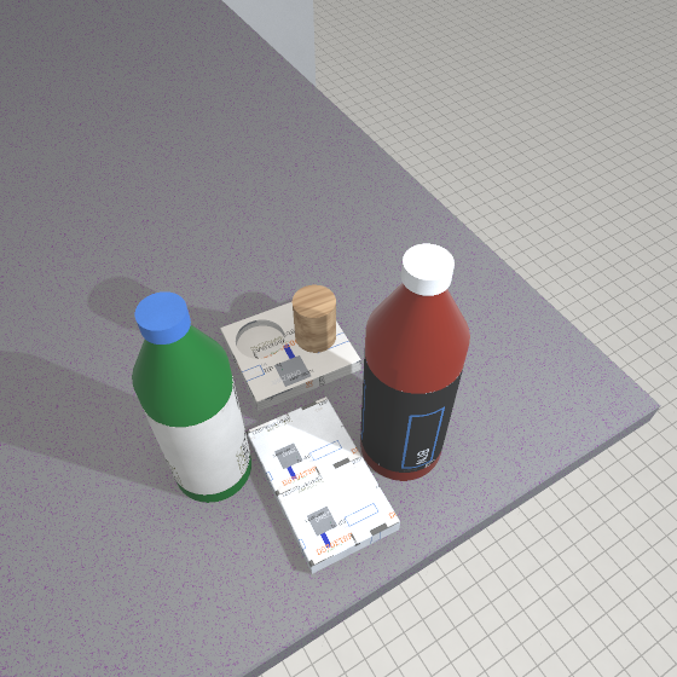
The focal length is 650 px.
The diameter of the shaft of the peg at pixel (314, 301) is 0.038 m.
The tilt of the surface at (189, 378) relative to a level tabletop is 65°.
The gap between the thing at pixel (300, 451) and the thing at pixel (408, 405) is 0.005 m.
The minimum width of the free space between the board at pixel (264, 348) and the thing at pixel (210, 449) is 0.031 m.
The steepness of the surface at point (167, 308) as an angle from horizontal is 0°.
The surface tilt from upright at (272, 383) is 90°.
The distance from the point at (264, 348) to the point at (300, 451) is 0.119 m.
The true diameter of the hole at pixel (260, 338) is 0.046 m.
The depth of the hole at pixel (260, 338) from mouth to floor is 0.009 m.
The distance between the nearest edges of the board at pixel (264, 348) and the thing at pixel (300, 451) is 0.022 m.
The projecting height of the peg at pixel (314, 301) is 0.050 m.
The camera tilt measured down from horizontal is 52°.
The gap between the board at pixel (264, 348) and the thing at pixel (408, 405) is 0.048 m.
